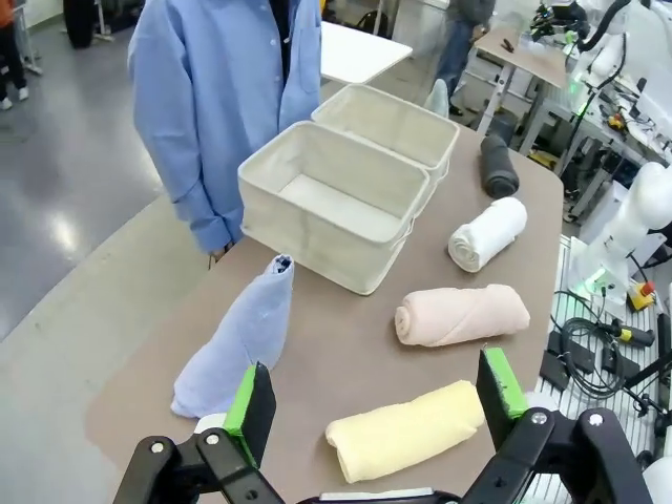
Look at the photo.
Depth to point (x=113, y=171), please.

The camera depth at point (x=113, y=171) is 1.998 metres.

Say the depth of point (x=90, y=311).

Along the camera's viewing axis, point (x=90, y=311) is 1.415 metres out.

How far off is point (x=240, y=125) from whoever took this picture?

The depth of point (x=240, y=125) is 0.666 metres.

